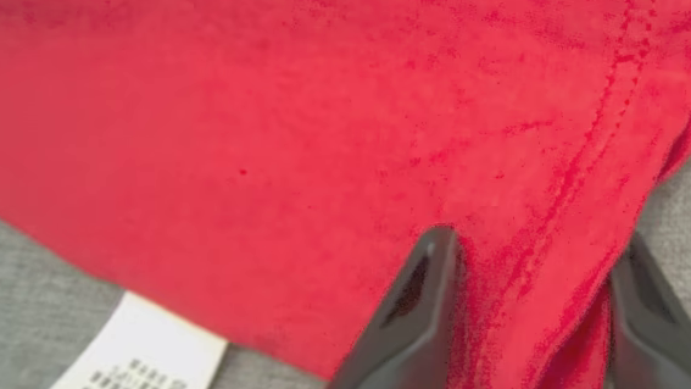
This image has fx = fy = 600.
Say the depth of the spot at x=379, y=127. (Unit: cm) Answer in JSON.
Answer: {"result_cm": 12.2}
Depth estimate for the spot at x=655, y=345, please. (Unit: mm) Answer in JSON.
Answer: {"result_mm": 70}
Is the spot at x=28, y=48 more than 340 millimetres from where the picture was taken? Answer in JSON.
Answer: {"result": false}
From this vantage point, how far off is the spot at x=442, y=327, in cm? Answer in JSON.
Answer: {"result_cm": 8.4}
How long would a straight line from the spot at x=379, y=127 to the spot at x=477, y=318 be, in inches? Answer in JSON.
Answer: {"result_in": 1.8}
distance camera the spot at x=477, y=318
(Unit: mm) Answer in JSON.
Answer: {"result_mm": 95}
